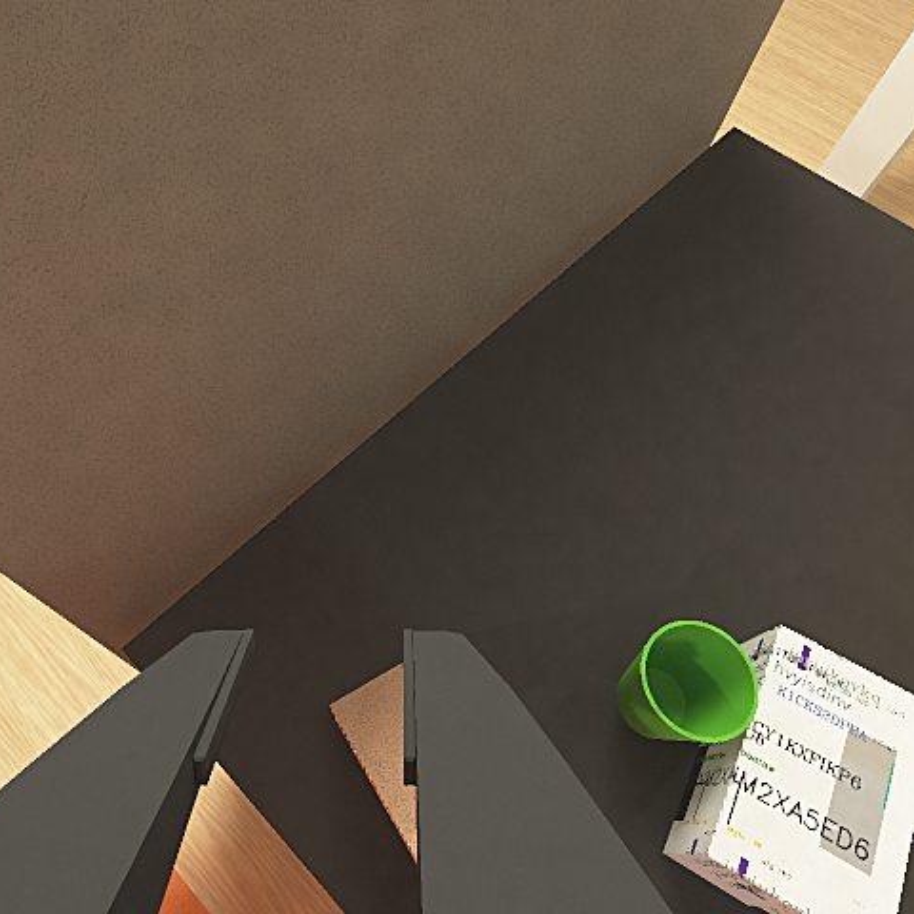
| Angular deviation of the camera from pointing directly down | 29° |
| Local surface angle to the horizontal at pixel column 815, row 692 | 0° |
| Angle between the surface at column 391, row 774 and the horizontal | 50° |
